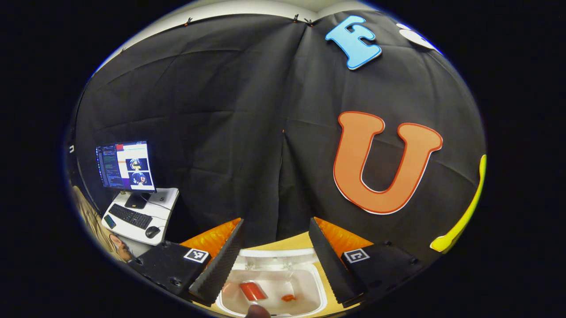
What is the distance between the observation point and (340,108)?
0.409 meters

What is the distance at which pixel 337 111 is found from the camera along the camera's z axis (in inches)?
16.47

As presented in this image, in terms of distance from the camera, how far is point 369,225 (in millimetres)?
327

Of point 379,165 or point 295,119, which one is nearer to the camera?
point 379,165

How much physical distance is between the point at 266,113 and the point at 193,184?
0.565 m

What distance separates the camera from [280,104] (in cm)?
55.7

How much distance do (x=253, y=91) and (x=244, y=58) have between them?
200mm

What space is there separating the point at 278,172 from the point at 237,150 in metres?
0.225

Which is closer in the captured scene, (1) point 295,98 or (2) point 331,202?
(2) point 331,202

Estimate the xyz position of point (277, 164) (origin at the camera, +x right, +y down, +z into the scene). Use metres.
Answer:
(-0.021, 0.006, 0.654)

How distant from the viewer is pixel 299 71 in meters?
0.488

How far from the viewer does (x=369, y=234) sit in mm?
320

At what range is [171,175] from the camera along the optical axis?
1.973 ft

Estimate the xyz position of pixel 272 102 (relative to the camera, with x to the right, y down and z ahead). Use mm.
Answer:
(-42, -290, 549)

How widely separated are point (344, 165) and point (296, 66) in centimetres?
52.1

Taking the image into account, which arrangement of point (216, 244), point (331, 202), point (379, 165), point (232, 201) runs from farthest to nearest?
1. point (232, 201)
2. point (331, 202)
3. point (379, 165)
4. point (216, 244)

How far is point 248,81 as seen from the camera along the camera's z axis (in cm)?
50.0
